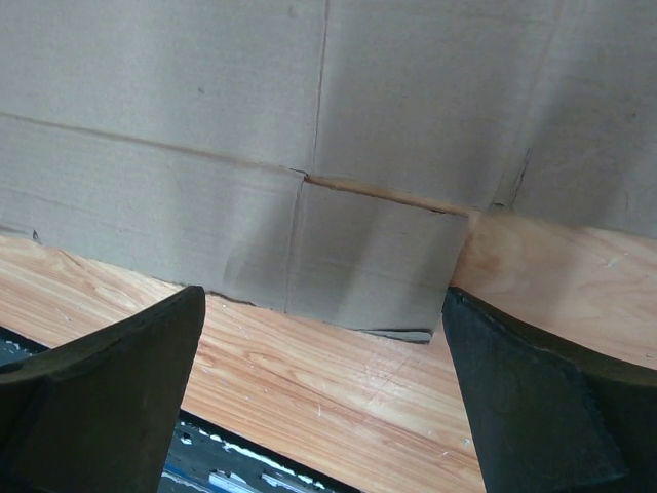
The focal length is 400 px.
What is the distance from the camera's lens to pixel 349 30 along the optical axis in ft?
0.377

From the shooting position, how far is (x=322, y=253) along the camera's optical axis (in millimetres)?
156

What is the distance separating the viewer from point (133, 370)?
97 mm

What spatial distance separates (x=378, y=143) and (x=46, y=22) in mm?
126

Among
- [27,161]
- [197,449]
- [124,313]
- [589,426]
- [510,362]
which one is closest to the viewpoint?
[589,426]

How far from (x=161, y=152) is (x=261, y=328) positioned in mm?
89

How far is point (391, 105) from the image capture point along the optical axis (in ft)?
0.400

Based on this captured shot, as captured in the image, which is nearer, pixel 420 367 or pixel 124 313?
pixel 420 367

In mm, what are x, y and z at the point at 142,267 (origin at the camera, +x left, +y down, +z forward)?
(88, 11, 191)

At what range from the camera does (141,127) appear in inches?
5.97

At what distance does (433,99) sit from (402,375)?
118 mm

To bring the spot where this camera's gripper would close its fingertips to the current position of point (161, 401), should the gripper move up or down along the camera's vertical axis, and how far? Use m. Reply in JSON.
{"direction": "down", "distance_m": 0.025}

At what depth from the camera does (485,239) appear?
135 mm

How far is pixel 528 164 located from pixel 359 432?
0.513 ft

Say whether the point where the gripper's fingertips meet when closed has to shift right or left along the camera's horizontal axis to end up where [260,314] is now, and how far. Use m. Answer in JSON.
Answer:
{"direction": "left", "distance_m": 0.024}

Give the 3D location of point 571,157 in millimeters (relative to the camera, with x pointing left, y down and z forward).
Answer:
(-71, -25, 115)

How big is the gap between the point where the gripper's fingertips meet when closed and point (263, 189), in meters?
0.043

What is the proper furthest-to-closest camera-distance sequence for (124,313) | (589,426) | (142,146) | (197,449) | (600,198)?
(197,449), (124,313), (142,146), (600,198), (589,426)

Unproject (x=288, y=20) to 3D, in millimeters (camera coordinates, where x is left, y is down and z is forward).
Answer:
(11, -67, 118)

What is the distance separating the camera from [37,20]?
0.465 feet

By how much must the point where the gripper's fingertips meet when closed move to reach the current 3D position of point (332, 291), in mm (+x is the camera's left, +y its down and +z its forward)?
(-9, 0, 15)

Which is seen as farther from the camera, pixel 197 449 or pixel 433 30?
pixel 197 449

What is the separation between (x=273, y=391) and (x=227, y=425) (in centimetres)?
5.4

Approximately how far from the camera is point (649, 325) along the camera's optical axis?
13.3 cm

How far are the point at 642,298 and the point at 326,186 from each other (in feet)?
0.364

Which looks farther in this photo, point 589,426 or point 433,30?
point 433,30

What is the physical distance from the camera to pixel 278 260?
16.5 cm
